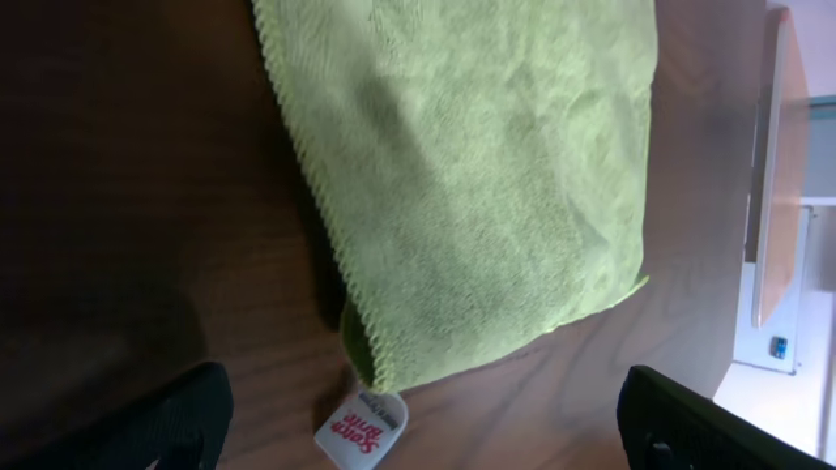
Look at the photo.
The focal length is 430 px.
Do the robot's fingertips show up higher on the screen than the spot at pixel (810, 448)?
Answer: Yes.
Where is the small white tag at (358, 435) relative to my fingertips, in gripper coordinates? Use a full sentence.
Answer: Measured from the fingertips in the gripper's frame, the small white tag at (358, 435) lies 18 mm left, 37 mm down and 17 mm forward.
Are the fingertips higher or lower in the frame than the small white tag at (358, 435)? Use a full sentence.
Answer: In the frame, the fingertips appear higher than the small white tag at (358, 435).
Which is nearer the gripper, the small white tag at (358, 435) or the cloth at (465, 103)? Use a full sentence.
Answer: From the fingertips, the nearer of the cloth at (465, 103) and the small white tag at (358, 435) is the small white tag.
